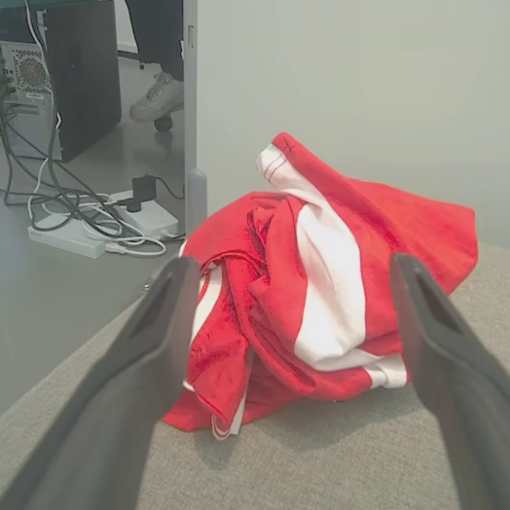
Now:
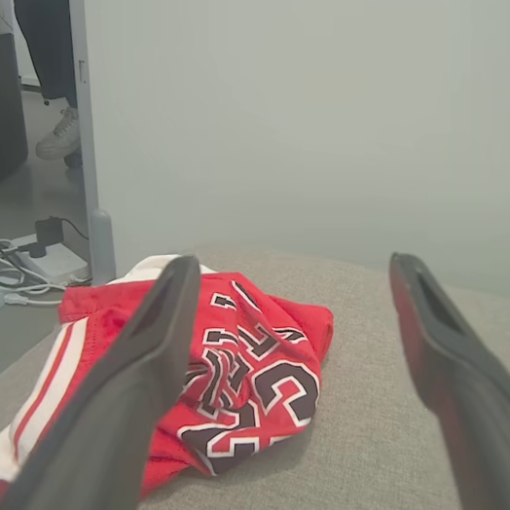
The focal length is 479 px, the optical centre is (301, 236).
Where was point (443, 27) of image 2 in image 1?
out of view
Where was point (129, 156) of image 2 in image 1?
[229, 119]
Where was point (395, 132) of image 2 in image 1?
[496, 105]
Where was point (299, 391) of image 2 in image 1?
hidden
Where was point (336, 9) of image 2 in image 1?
out of view
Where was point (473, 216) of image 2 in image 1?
out of view
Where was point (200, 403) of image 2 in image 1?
hidden
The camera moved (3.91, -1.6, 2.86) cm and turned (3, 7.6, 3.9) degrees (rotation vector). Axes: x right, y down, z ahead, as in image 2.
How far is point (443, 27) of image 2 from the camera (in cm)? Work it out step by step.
In image 1: out of view, so can't triangulate
Depth by eye: about 64.2 cm
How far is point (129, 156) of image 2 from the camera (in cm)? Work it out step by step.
In image 1: (229, 119)
Lens distortion: small
Corrected for the turn = (229, 119) rotated by (-3, -7.6, -3.9) degrees = (156, 150)
Shift in x = 156 - 129 = 27 px
Pixels from centre = 156 - 301 = -145 px
Depth = (focal length * move right - pixels from centre * move ahead) / shift = (479 * 3.91 - (-145) * 2.86) / 27 = (1872.89 - (-414.7)) / 27 = 2287.59 / 27 = 84.7 cm
